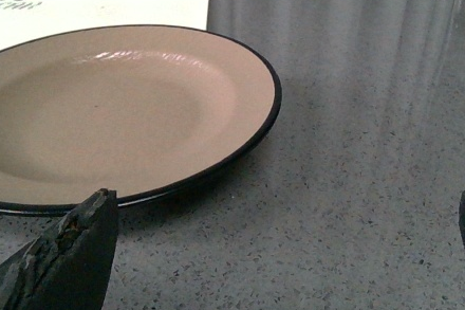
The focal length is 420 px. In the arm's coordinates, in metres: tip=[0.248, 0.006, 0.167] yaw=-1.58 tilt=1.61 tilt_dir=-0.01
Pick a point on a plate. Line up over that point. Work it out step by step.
Plate: pixel (135, 110)
Where the gripper would land: below the picture
Error right in the picture ≈ -0.092 m
Error up in the picture ≈ 0.196 m
Picture right, in the arm's axes = (cos(yaw), sin(yaw)) = (cos(-1.58), sin(-1.58)) = (-0.009, -1.000)
Picture up, in the arm's axes = (-sin(yaw), cos(yaw)) = (1.000, -0.009)
Move = error right · picture right + error up · picture up = -0.092 · (-0.009, -1.000) + 0.196 · (1.000, -0.009) = (0.197, 0.090) m
New position = tip + move = (0.248, 0.006) + (0.197, 0.090) = (0.445, 0.096) m
Distance to move = √(0.197² + 0.090²) = 0.217 m
Already lined up (within 0.02 m)? 0.217 ≥ 0.02, so no
